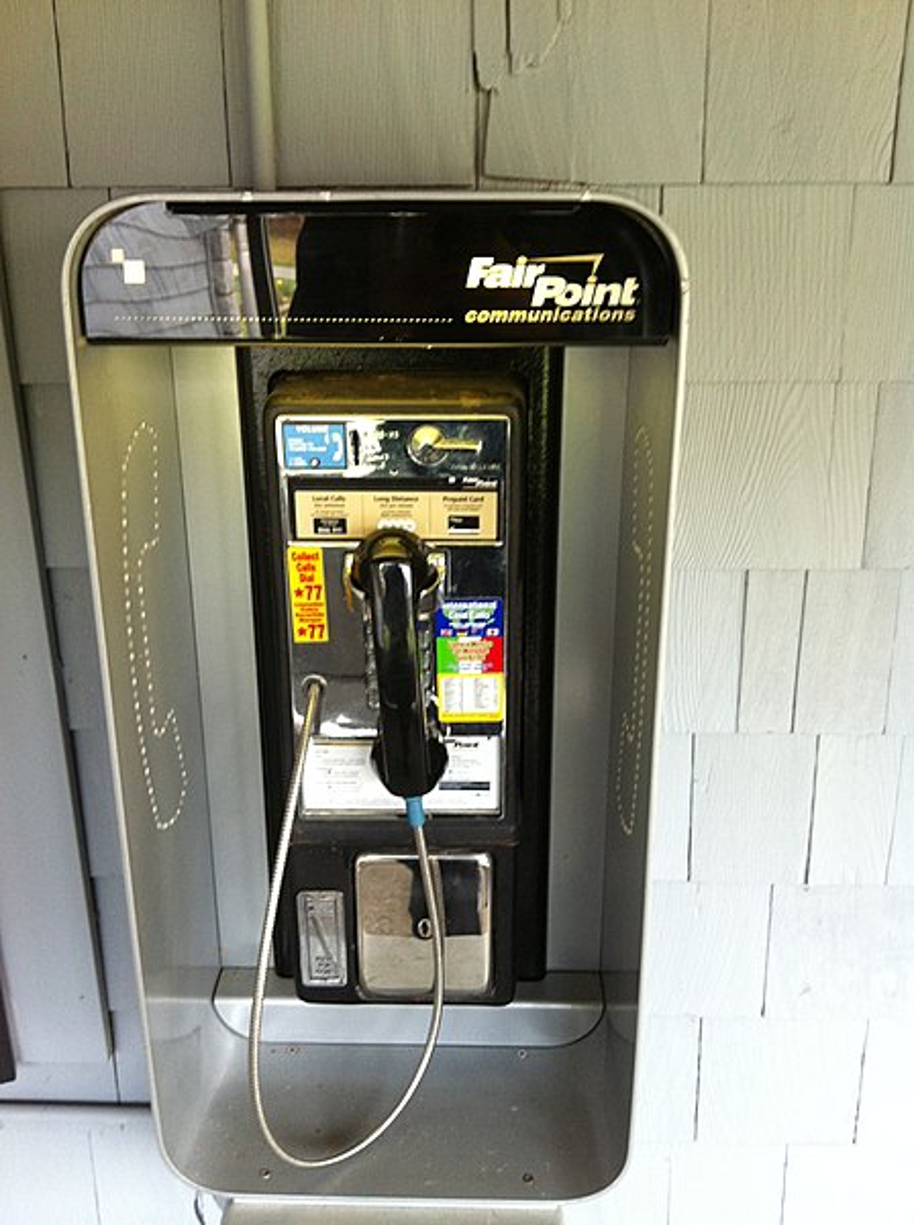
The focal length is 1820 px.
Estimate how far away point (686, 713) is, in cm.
158.7
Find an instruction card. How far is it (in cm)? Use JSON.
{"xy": [470, 660], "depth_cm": 142.7}
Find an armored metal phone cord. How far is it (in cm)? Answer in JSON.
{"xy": [268, 938], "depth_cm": 142.8}
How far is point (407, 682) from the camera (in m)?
1.39
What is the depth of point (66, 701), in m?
1.59
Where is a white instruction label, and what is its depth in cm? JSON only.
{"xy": [368, 793], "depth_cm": 148.1}
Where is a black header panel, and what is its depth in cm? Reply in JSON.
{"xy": [382, 272], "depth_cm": 127.4}
